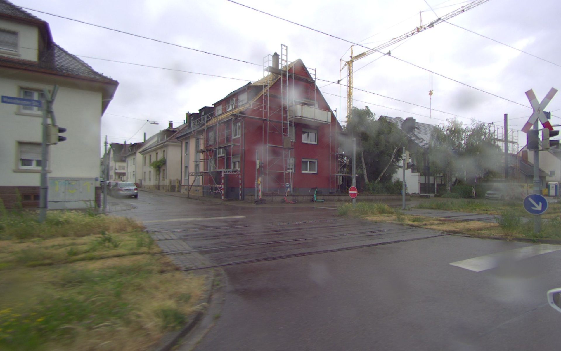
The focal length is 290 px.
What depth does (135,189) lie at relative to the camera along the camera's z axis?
26.4 meters

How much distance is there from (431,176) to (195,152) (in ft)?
107

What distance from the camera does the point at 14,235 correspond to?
737cm

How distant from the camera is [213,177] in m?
27.2

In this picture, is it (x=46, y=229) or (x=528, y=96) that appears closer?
(x=46, y=229)

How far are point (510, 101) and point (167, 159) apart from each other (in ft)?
130

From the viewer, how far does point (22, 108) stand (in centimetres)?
1485

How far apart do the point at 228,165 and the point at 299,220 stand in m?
15.5

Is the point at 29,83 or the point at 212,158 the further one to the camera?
the point at 212,158

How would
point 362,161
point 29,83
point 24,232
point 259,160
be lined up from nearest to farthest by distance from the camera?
point 24,232 < point 29,83 < point 259,160 < point 362,161

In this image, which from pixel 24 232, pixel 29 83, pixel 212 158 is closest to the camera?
pixel 24 232

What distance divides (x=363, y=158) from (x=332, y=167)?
406 centimetres

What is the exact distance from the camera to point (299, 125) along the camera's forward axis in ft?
86.9

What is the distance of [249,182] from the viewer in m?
23.3

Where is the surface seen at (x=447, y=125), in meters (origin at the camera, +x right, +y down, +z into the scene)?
(23.00, -6.98, 40.12)

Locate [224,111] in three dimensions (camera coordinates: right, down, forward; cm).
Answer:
(-542, -591, 2687)

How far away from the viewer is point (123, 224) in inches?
354

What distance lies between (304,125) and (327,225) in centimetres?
1842

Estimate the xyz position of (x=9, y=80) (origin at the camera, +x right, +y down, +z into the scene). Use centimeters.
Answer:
(-1370, -469, 1445)

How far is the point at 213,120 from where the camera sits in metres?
25.1

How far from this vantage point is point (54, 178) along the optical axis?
14892 mm

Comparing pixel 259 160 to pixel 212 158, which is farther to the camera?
pixel 212 158

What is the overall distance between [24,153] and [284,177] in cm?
1715
